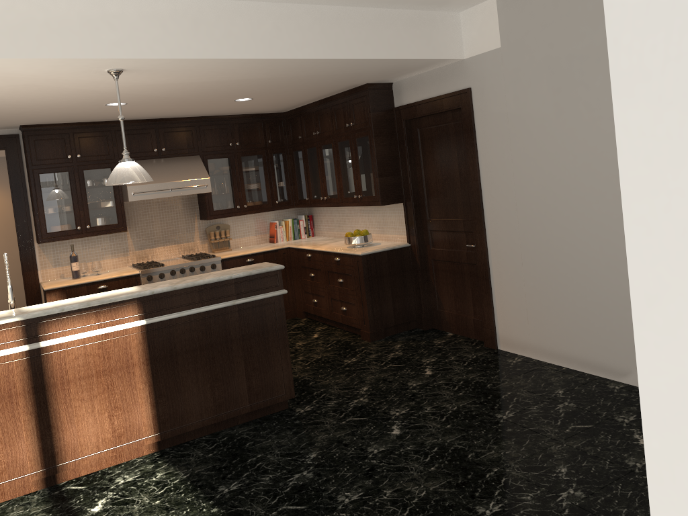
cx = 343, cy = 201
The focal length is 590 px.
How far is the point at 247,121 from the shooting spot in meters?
7.46

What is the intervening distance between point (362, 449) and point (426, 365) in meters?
1.53

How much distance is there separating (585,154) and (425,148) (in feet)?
6.36

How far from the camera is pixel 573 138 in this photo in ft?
14.3

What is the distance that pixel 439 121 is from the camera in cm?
573

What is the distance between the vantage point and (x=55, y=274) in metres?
6.60

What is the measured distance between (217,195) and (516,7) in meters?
4.15

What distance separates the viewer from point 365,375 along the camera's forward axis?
4.99 metres

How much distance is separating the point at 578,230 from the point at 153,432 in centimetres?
330

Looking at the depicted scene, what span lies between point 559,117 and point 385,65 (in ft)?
4.96

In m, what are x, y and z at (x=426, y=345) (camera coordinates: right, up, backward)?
(0.78, -1.36, -5.66)

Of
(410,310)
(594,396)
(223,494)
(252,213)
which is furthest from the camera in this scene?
(252,213)

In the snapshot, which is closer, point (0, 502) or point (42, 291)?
point (0, 502)

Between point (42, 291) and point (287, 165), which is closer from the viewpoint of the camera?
point (42, 291)

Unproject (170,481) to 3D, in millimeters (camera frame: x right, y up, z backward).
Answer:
(-1038, -1671, -3546)

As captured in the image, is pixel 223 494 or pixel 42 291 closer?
pixel 223 494

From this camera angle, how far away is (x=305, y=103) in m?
7.08

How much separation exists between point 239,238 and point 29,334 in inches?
165

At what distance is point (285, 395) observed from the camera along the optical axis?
4.37 meters

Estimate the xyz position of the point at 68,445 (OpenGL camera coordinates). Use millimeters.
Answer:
(-1691, -1499, -3646)

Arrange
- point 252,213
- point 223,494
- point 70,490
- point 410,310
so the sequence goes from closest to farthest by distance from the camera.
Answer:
1. point 223,494
2. point 70,490
3. point 410,310
4. point 252,213

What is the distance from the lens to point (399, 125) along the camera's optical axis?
6.14 m

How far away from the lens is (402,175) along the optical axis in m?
6.18
